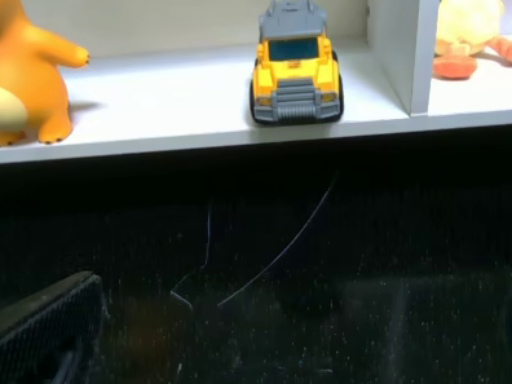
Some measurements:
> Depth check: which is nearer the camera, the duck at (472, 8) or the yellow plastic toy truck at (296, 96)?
the yellow plastic toy truck
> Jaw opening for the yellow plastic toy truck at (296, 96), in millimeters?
approx. 57 mm
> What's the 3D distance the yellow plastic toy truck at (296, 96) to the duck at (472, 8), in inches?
approx. 7.1 in
